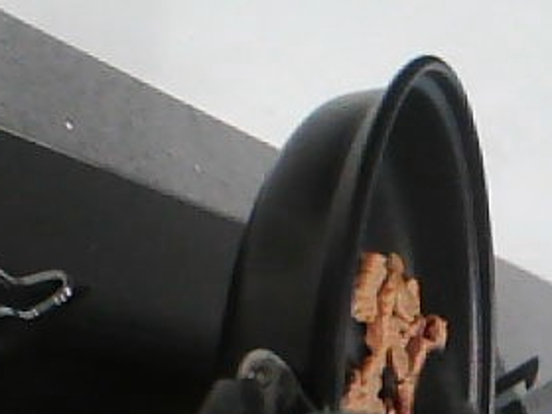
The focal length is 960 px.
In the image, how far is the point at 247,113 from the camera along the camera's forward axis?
0.689 meters

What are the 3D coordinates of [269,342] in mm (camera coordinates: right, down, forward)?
(-1, 21, 153)

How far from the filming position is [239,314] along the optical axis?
0.163 metres

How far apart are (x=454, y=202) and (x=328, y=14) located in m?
0.383

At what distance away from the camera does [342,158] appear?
0.173m

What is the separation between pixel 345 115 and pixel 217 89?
485mm

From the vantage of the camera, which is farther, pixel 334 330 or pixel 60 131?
pixel 60 131

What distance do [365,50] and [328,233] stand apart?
1.709 feet

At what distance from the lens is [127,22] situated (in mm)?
597

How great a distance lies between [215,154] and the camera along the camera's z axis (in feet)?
2.163

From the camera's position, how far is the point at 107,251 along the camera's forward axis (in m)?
0.510

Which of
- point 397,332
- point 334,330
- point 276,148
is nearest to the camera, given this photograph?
point 334,330

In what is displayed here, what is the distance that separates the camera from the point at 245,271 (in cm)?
17.0

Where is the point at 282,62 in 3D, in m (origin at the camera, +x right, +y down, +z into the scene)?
(0.005, -0.097, 0.656)

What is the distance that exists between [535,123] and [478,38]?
5.07 inches

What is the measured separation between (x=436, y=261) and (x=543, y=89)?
0.515 meters

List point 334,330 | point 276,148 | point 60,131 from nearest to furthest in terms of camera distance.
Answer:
point 334,330, point 60,131, point 276,148

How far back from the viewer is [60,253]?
1.579 ft

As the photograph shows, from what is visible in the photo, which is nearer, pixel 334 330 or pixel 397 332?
pixel 334 330

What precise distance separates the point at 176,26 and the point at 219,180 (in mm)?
102

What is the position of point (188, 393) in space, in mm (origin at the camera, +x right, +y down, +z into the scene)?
(-43, 91, 474)

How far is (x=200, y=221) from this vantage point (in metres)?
0.591

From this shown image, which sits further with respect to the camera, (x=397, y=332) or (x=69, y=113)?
(x=69, y=113)
